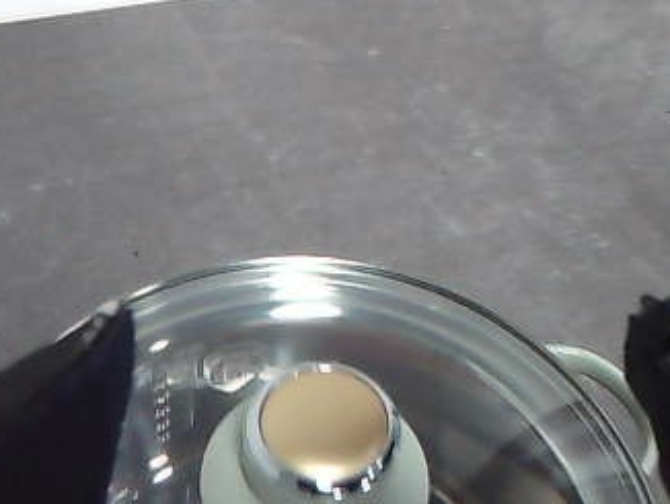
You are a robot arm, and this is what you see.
Input: What is the remaining forward travel for the fingers to reach the lid at pixel <533, 472> (cm)? Leave out the unit.
Output: 18.0
Input: From the wrist camera view, is the lid at pixel <533, 472> on the gripper's left side?
Output: no
Input: How should I move — left/right, up/down — so the gripper aims at the knob at pixel <317, 455> (cm)? Leave out the unit. Positive means left and down.
Output: +1.8, +10.0
Input: What is the projected distance from the fingertips to the knob at pixel <317, 455> along the approach direction (cm)? Leave out the unit.
Output: 9.8
Input: My hand camera: how far up or down to the lid at pixel <533, 472> from my aim (cm)? Leave out the unit. Positive means down.
Output: +17.4
